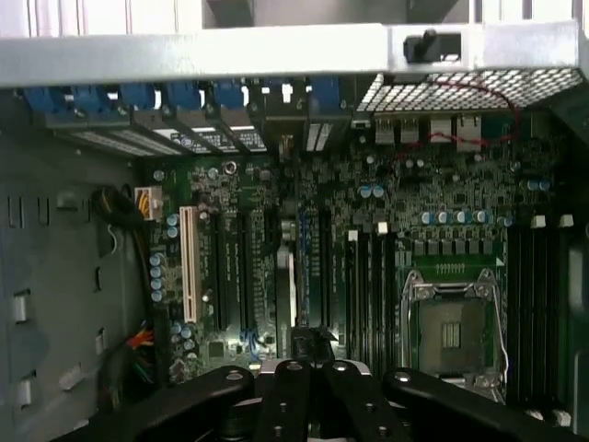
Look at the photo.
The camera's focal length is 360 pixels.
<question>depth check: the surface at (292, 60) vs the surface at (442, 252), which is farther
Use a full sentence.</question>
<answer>Ranking the surface at (292, 60) and the surface at (442, 252) by depth, the farther comes out as the surface at (442, 252).</answer>
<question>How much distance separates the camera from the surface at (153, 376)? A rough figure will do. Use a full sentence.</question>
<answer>In this image, the depth of the surface at (153, 376) is roughly 10 inches.</answer>
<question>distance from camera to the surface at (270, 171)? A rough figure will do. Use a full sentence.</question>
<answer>The camera sees the surface at (270, 171) at a depth of 11 inches.</answer>
